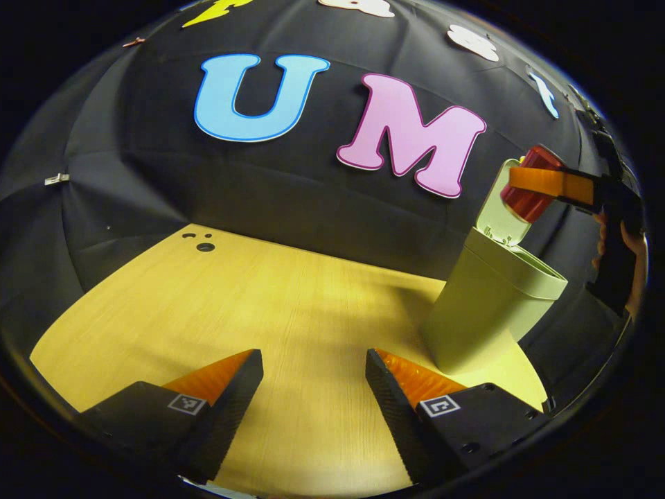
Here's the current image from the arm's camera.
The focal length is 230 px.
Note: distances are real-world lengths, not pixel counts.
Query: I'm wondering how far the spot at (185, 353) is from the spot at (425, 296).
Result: 0.653 meters
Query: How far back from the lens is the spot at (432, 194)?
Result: 0.551 meters
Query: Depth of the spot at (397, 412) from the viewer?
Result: 0.077 meters
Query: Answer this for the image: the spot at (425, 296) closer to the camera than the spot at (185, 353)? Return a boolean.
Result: false
